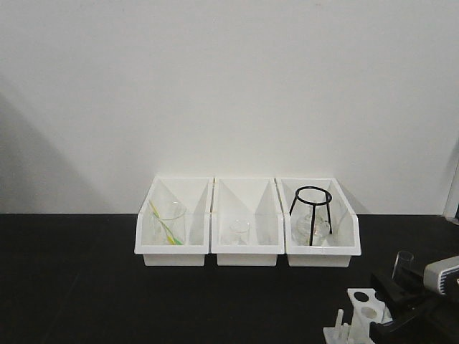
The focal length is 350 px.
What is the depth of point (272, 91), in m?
0.831
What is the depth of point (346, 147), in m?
0.888
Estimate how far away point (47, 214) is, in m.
0.966
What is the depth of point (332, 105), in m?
0.842
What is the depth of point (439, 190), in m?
0.932
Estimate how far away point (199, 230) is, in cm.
89.8
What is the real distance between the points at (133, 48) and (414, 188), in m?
0.786
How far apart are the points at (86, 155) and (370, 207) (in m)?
0.766
